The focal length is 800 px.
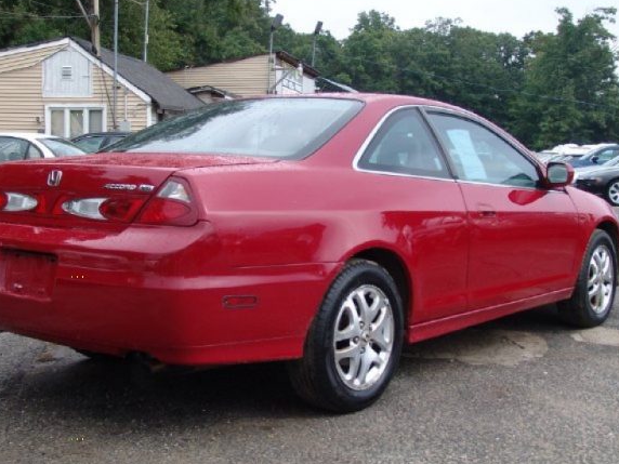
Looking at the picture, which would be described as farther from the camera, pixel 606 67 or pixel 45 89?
pixel 606 67

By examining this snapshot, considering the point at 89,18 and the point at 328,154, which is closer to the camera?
the point at 328,154

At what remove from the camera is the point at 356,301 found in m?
3.72

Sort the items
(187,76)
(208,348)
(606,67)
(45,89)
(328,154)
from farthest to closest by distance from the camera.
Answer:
(606,67) → (187,76) → (45,89) → (328,154) → (208,348)

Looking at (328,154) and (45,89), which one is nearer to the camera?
(328,154)

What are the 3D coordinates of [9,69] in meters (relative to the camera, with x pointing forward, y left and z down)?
(24.20, 9.14, -4.94)

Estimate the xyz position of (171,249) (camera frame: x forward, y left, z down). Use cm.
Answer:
(311, 54, 7)

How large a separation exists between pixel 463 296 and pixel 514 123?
78.4 m

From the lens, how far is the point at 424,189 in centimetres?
420

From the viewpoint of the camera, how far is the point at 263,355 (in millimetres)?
3333

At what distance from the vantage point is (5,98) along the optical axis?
79.8 feet

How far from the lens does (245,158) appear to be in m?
3.66

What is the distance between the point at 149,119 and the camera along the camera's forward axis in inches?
976

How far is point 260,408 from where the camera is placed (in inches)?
150

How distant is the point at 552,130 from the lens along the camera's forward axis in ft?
235

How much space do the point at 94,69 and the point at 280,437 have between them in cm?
2253

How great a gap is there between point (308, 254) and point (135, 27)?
40996 millimetres

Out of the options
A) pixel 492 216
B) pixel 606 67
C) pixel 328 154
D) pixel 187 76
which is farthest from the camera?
pixel 606 67

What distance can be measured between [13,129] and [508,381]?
73.7 feet

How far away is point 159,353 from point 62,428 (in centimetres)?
68

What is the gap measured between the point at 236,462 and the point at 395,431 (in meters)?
0.78

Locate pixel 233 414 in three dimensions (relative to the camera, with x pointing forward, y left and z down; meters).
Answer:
(3.72, 0.35, 0.84)

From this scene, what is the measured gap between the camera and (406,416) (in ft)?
12.3
